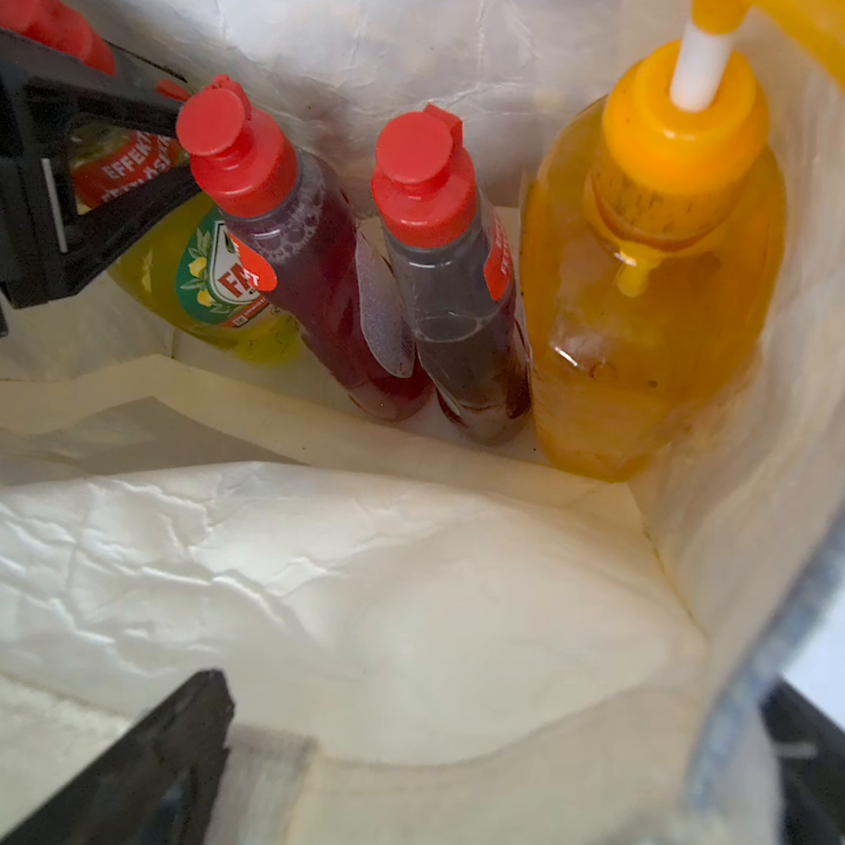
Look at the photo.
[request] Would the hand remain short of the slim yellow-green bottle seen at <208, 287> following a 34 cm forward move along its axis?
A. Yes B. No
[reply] B
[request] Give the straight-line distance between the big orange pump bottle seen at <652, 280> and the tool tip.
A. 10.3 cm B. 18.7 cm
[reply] A
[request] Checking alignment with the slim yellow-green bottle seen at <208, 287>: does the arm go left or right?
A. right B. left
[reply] B
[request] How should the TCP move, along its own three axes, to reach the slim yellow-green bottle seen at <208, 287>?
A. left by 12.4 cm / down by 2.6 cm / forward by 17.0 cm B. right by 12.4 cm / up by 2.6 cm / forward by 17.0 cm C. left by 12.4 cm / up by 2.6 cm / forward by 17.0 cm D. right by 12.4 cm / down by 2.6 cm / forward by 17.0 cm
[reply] C
